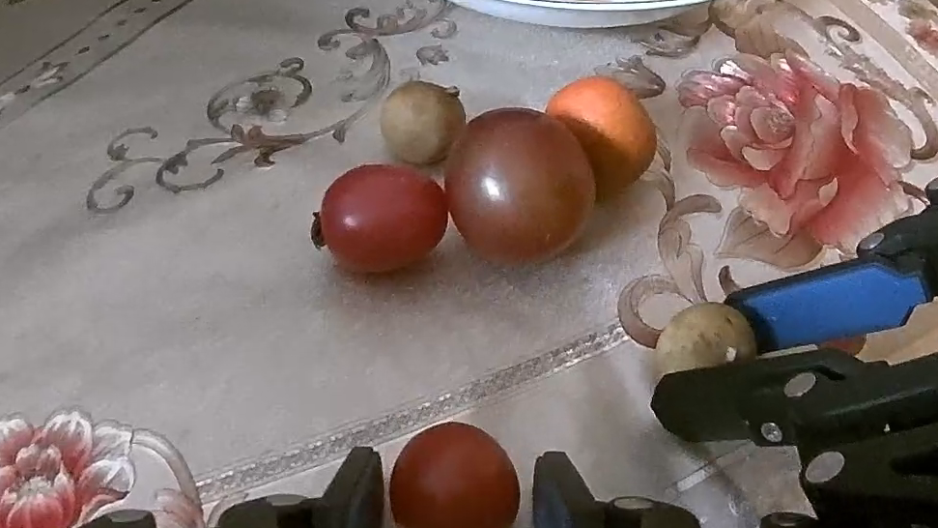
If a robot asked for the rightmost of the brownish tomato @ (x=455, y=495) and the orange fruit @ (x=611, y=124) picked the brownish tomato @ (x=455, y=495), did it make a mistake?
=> yes
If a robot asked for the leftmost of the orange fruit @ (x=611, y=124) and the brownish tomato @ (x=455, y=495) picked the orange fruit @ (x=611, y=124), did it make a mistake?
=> yes
